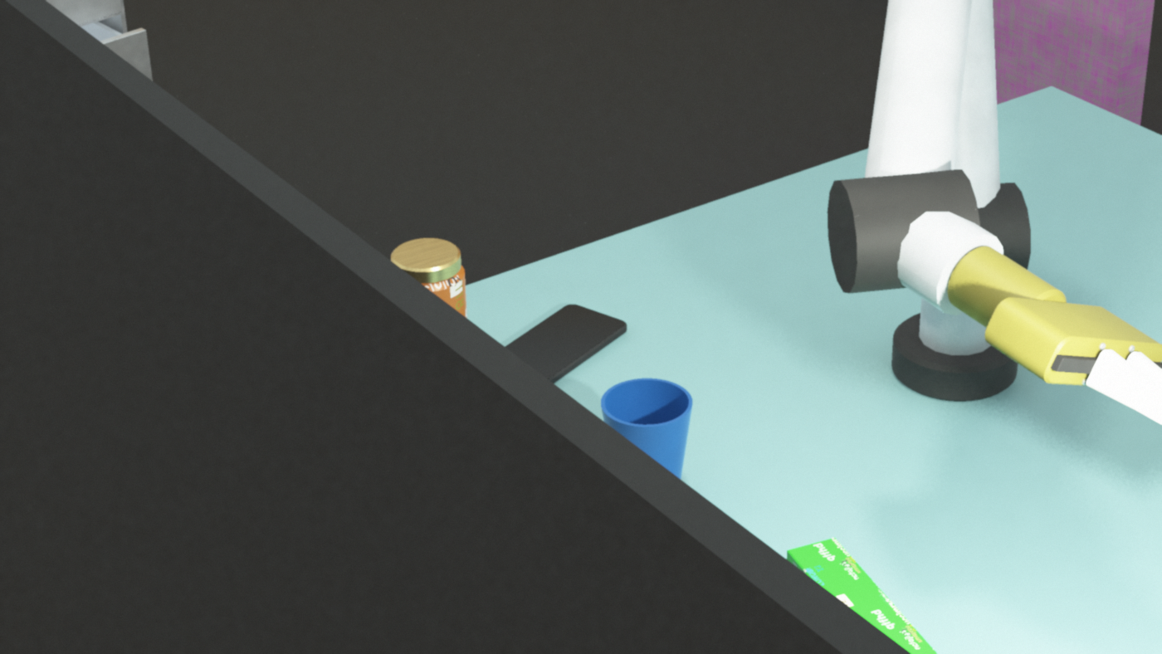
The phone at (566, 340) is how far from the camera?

6.5 ft.

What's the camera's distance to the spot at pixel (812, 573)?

5.0 ft.

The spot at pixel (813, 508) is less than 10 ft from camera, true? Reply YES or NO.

YES.

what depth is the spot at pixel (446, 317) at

3.3 ft.

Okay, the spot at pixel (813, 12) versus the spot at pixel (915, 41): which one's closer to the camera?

The spot at pixel (915, 41).

